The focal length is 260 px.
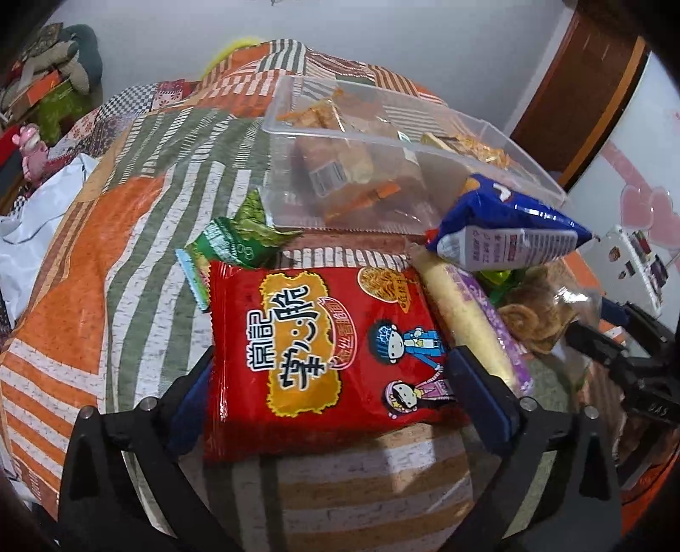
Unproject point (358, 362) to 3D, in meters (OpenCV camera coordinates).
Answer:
(0.007, 0.033, 0.094)

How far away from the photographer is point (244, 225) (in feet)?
0.427

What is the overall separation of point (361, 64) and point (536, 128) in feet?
5.831

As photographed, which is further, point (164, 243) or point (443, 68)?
point (443, 68)

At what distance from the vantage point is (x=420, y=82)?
1297 mm

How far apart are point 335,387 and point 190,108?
1.051ft

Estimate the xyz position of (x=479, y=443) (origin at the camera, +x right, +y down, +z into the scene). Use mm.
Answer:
(68, 83, 95)

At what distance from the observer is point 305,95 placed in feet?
0.693

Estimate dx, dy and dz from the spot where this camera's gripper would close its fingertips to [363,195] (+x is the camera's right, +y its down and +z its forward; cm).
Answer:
(1.4, -8.2, 2.3)

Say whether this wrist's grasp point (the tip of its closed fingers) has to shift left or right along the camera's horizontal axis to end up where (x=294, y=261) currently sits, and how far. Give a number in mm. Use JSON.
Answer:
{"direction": "left", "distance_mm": 27}

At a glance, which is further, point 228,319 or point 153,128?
point 153,128

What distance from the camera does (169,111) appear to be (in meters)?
0.219

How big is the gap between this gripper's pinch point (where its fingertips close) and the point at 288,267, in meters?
0.051

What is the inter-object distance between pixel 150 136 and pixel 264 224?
0.214m

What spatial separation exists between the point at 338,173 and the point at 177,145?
6.96 inches

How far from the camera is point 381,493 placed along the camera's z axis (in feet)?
0.255

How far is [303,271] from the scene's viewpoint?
117 millimetres

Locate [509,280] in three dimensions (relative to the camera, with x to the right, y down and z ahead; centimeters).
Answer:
(10.3, 0.4, 13.5)

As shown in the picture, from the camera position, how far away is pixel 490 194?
11.6cm

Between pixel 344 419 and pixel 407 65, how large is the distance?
5.814 feet

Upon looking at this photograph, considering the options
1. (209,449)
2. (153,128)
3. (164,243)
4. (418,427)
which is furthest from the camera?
(153,128)

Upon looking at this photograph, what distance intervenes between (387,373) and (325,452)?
1.64 inches

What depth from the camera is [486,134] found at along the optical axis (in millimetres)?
250

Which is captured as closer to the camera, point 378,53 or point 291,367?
point 291,367

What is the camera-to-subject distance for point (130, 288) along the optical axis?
110 millimetres

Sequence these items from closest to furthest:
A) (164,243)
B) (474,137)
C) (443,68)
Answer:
(164,243), (474,137), (443,68)

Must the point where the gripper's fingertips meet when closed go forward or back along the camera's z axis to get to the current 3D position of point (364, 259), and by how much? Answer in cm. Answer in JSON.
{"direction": "forward", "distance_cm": 2.8}
